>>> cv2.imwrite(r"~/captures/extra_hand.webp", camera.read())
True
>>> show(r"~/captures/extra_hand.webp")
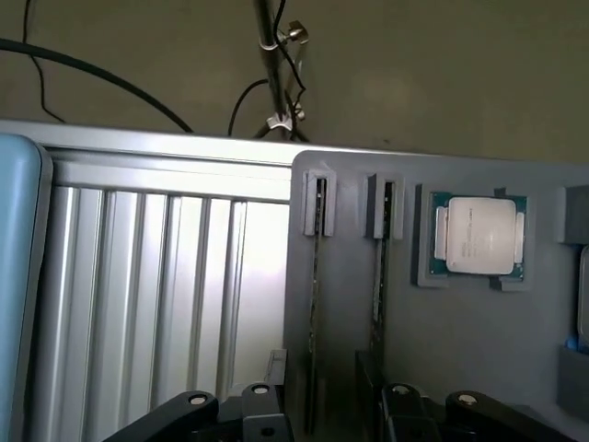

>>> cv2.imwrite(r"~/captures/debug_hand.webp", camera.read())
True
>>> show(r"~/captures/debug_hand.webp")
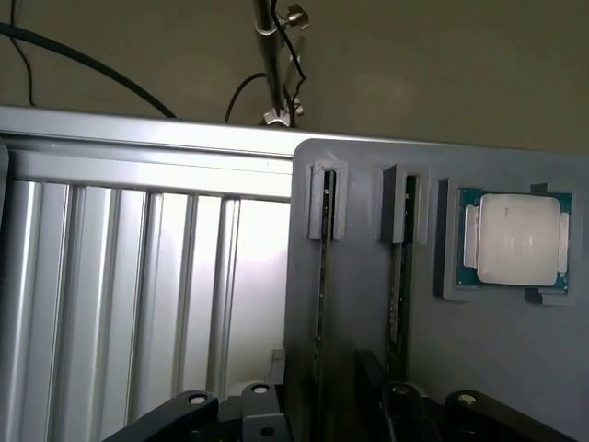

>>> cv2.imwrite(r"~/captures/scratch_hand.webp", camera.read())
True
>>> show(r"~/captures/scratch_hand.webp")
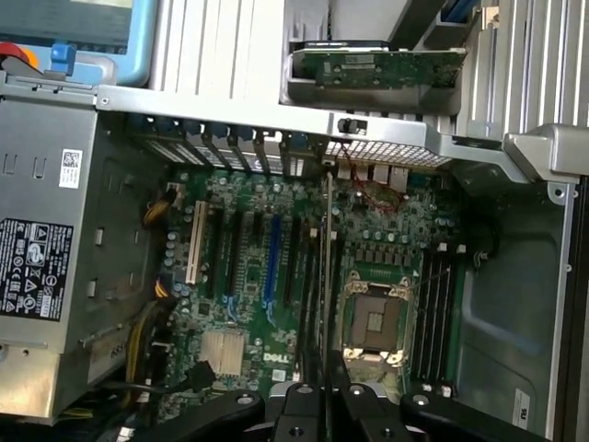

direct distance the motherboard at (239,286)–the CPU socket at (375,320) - 15 centimetres.
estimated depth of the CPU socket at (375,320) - 39 centimetres.
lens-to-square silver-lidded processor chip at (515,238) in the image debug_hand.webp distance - 17 centimetres.
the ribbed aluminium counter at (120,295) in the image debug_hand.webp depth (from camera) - 18 centimetres.
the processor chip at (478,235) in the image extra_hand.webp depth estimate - 20 centimetres.
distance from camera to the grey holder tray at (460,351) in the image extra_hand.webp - 21 centimetres.
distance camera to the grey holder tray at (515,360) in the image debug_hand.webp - 18 centimetres.
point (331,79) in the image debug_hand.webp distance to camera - 104 centimetres.
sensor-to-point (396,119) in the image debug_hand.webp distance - 104 centimetres.
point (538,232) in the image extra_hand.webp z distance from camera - 21 centimetres.
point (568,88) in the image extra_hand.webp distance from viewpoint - 108 centimetres.
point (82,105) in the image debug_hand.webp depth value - 103 centimetres.
